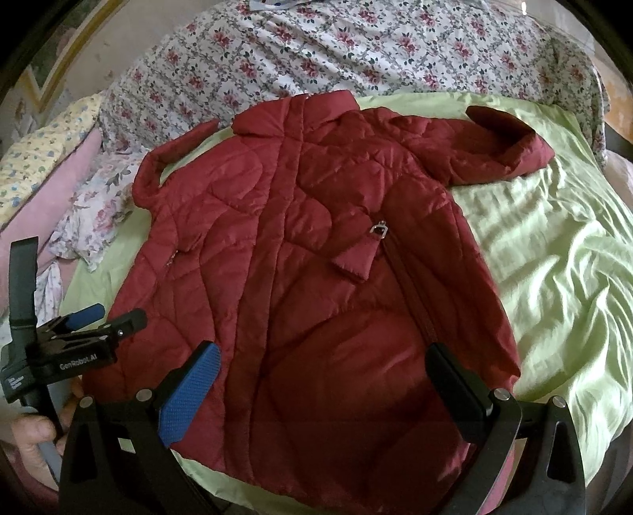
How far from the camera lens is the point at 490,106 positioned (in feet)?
1.17

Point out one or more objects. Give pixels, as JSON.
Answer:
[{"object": "green sheet", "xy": [554, 258]}]

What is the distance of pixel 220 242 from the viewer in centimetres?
30.5

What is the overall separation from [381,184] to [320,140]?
182 mm

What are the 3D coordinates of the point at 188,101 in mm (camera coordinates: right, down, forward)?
(-359, -458, 465)

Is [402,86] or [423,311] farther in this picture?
[402,86]

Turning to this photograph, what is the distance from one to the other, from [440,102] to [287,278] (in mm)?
526

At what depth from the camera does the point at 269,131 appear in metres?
0.42

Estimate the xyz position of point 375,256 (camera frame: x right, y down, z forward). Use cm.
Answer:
(5.1, -1.3, 22.5)

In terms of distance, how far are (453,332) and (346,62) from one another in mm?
582

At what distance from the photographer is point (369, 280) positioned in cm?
21.2

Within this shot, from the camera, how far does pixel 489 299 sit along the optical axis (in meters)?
0.14

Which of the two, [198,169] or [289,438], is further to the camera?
[198,169]

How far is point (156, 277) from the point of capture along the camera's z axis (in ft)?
1.02

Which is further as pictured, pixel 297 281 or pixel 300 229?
pixel 300 229

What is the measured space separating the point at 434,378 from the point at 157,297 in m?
0.34

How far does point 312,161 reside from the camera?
35.8cm

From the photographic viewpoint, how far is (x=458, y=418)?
68 mm
